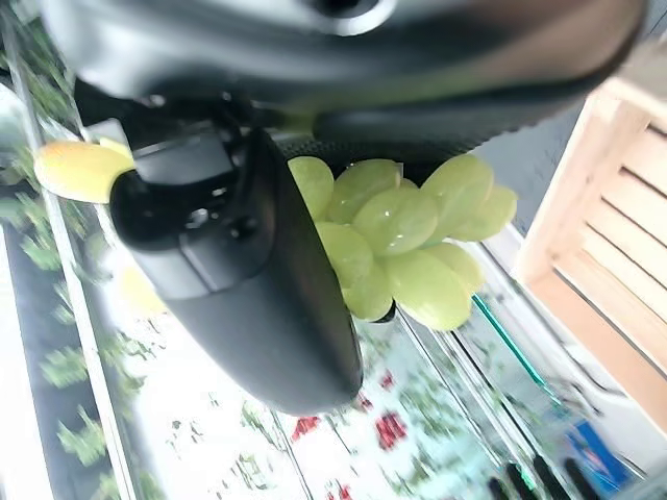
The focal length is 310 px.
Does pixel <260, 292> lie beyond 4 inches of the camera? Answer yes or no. No
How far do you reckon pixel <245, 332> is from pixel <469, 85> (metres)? 0.060 metres
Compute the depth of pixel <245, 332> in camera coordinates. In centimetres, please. 6.6 centimetres
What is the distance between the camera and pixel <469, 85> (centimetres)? 4.8 centimetres
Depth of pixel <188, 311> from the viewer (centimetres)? 6.2 centimetres
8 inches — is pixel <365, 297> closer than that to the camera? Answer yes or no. Yes
